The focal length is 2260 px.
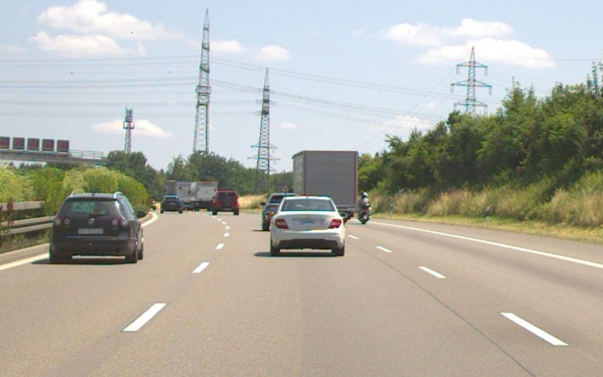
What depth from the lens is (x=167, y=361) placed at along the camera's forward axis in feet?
65.9

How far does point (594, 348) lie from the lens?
875 inches

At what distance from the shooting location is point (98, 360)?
65.9ft

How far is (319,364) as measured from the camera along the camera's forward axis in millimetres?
19611

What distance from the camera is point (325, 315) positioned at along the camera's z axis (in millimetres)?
27667

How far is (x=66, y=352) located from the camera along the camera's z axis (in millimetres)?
21003

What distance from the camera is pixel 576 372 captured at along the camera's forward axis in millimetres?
19002

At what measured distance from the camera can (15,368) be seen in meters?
19.0

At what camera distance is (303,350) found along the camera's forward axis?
70.6 ft
